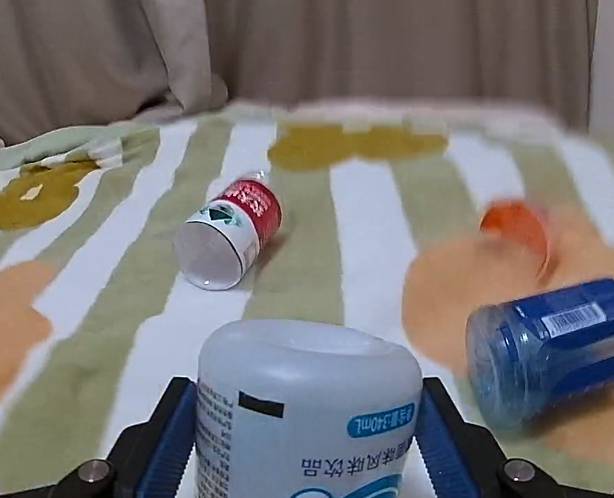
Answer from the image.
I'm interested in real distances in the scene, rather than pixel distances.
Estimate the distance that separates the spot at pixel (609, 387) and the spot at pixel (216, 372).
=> Approximately 20.2 cm.
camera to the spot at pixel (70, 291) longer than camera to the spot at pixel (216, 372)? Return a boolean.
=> True
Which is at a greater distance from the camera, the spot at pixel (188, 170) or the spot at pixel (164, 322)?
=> The spot at pixel (188, 170).
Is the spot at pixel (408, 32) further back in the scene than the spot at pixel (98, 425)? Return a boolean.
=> True
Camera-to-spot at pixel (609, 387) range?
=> Approximately 17.3 cm.
